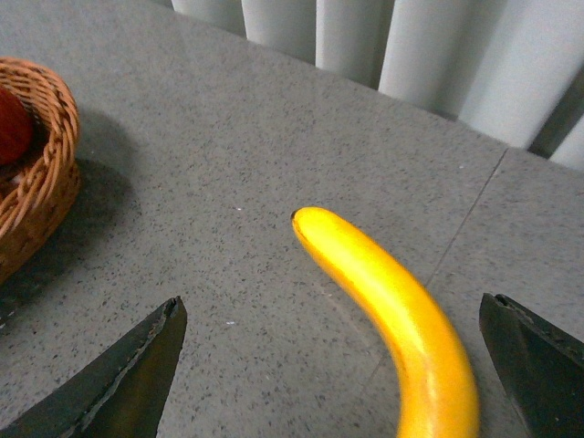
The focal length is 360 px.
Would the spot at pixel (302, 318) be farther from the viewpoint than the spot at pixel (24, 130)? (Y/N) N.
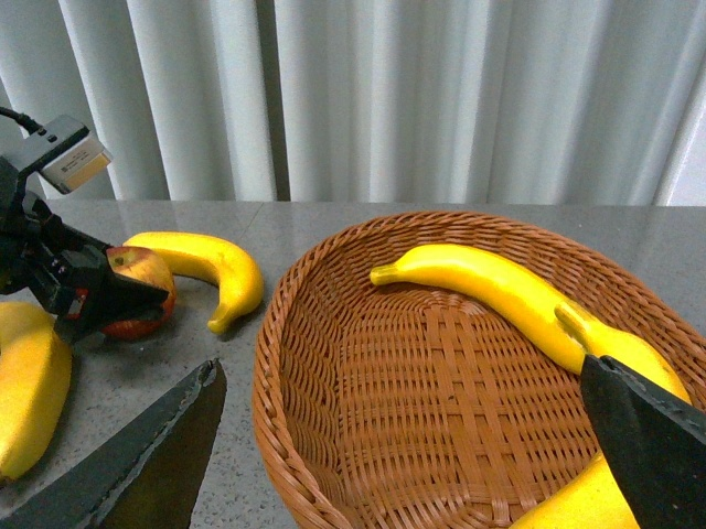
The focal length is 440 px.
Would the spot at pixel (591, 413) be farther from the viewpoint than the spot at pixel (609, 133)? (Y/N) N.
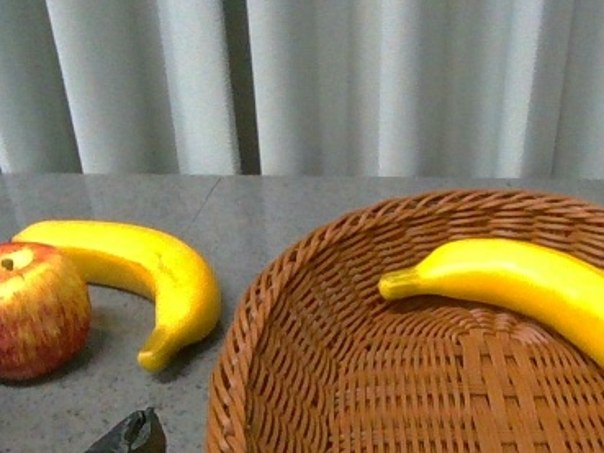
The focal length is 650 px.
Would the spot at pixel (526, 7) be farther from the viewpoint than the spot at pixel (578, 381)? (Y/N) Y.
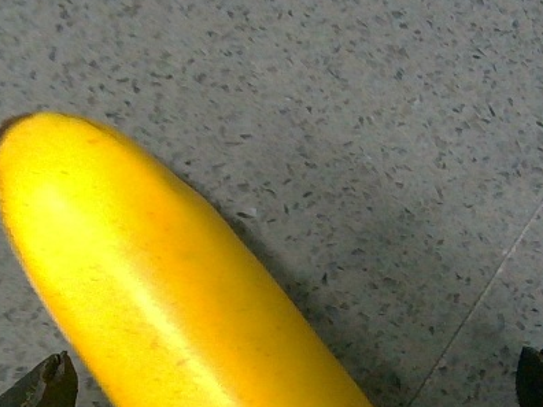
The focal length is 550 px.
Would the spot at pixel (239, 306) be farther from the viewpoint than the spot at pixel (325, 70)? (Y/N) N.
